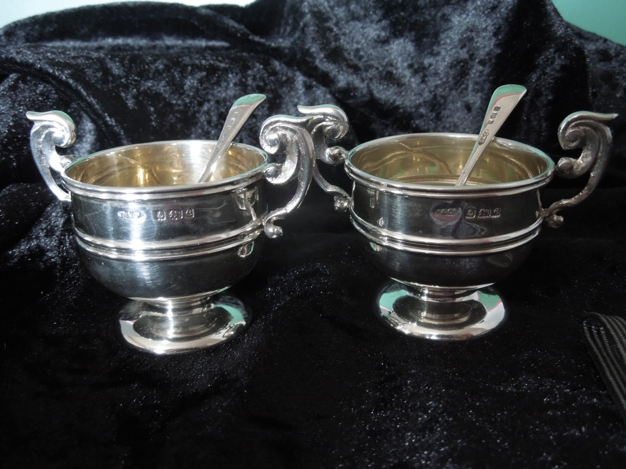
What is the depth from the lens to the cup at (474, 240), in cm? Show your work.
Edge pixels: (334, 196), (588, 195)
Actual size parallel to the image plane ≈ 7.1 cm
Size in pixels = √((588 − 334)² + (196 − 195)²) = 254 px
Focal length ≈ 630 px
Depth = focal length × actual size / size in pixels = 630 × 7.1 / 254 = 17.6 cm
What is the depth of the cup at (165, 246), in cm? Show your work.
Edge pixels: (32, 156), (268, 156)
Actual size parallel to the image plane ≈ 6.4 cm
Size in pixels = 268 − 32 = 236 px
Depth = focal length × actual size / size in pixels = 630 × 6.4 / 236 = 17.1 cm
